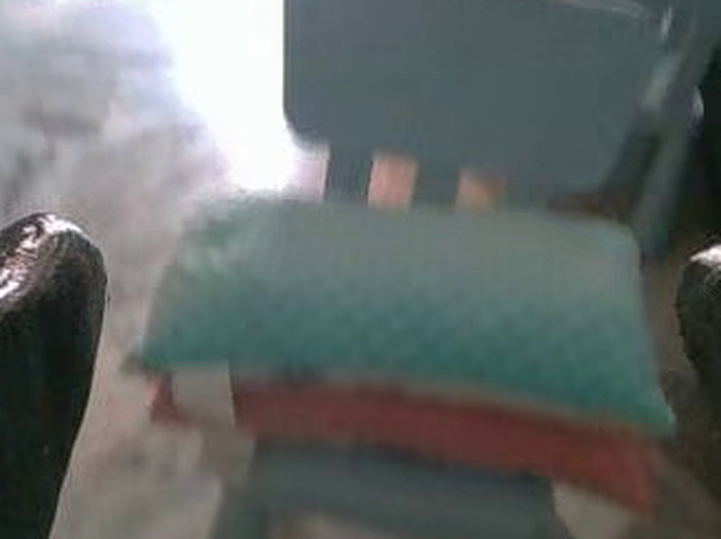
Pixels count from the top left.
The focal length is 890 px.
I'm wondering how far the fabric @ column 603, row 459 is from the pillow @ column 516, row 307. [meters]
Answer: Around 0.15m.
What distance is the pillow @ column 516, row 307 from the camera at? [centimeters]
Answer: Roughly 74cm.
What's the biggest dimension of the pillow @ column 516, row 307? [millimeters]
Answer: It's about 413mm long.
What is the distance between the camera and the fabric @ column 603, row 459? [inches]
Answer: 29in, roughly.
